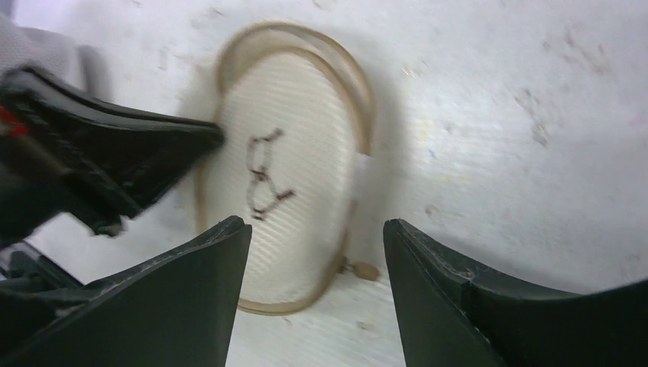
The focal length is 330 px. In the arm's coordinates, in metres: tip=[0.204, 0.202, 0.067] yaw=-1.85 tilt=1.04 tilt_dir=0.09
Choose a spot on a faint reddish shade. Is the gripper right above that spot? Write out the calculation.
Faint reddish shade: at (17, 130)
Spot straight below the gripper: (333, 221)
Gap right in the picture ≈ -0.139 m
Gap up in the picture ≈ 0.046 m
Picture right, in the arm's axes = (cos(yaw), sin(yaw)) = (cos(-1.85), sin(-1.85)) = (-0.276, -0.961)
Picture up, in the arm's axes = (-sin(yaw), cos(yaw)) = (0.961, -0.276)
Move = gap right × picture right + gap up × picture up = -0.139 × (-0.276, -0.961) + 0.046 × (0.961, -0.276) = (0.083, 0.121) m
New position = tip + move = (0.204, 0.202) + (0.083, 0.121) = (0.287, 0.323) m
Length of the move = √(0.083² + 0.121²) = 0.147 m
Lined up (within 0.02 m)? 0.147 ≥ 0.02, so no
